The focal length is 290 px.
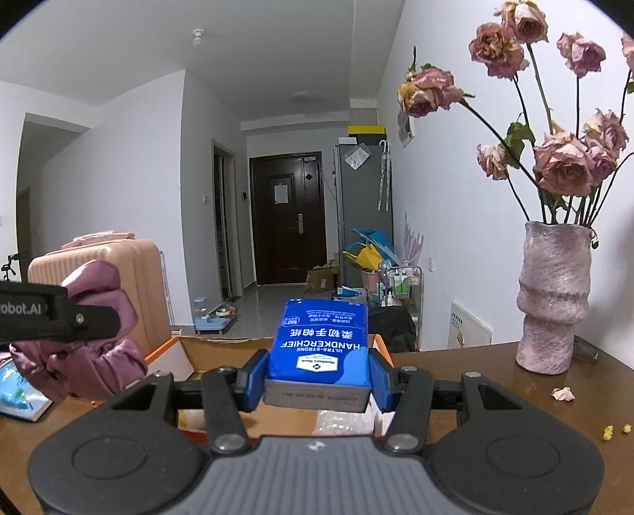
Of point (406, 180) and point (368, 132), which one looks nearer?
point (406, 180)

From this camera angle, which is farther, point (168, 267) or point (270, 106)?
point (270, 106)

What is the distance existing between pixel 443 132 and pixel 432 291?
923mm

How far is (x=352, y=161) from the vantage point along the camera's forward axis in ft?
8.92

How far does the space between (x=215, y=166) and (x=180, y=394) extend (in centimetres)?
384.5

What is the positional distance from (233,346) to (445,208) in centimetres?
134.3

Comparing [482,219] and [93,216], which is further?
[93,216]

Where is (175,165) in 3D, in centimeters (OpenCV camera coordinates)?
(-132.7, -112.1, 235.6)

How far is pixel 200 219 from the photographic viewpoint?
290.2cm

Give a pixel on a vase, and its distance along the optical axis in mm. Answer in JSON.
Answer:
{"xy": [552, 297], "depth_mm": 329}

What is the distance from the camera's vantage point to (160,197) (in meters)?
2.42

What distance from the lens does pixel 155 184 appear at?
7.842 ft

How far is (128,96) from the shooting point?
2186mm

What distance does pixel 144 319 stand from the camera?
0.43 meters

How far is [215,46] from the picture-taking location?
1.88 meters

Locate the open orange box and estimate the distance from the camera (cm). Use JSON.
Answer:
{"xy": [174, 348], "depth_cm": 42.1}

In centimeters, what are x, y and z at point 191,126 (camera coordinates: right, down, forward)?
(-129.3, -162.6, 249.6)

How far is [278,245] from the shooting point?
185.30 inches

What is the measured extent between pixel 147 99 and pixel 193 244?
5.524 feet

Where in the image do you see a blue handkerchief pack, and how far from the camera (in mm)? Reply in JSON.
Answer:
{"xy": [320, 340], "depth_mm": 142}
